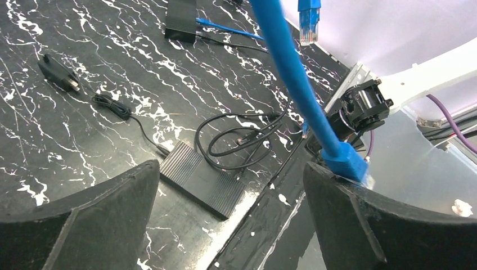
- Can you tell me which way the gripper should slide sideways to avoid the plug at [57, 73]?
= right
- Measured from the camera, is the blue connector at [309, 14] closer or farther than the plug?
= closer
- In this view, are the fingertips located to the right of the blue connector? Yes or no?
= no
